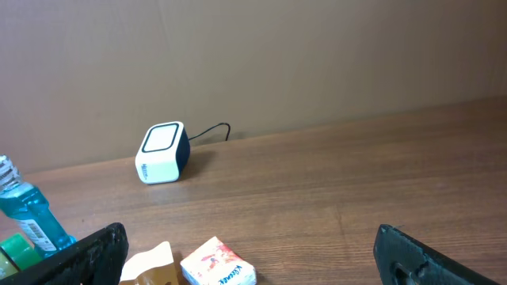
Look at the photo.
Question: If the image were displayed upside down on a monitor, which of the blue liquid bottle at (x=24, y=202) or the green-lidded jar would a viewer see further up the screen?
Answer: the green-lidded jar

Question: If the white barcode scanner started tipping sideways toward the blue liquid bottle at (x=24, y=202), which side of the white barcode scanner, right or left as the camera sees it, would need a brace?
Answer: left

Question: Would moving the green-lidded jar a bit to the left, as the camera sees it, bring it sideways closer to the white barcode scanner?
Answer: no

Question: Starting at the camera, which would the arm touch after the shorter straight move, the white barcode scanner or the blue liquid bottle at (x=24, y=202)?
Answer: the blue liquid bottle

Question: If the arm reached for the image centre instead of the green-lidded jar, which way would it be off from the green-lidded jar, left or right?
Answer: right

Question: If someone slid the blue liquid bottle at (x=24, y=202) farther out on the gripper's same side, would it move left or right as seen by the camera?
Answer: left

